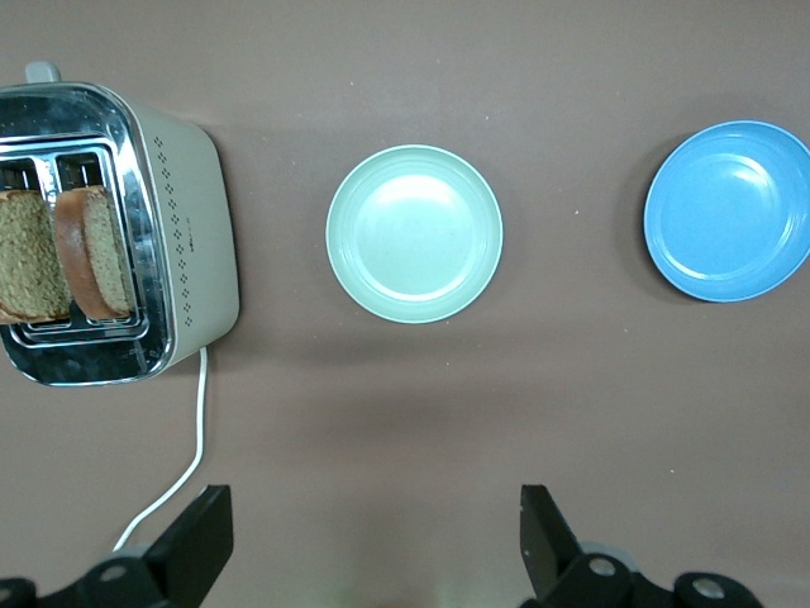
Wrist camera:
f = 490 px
- If the robot was trying to centre the toaster, did its aim overshoot to the left?
= no
- To keep the toaster in view, which half of the photo should you cover, the left or right?
= right
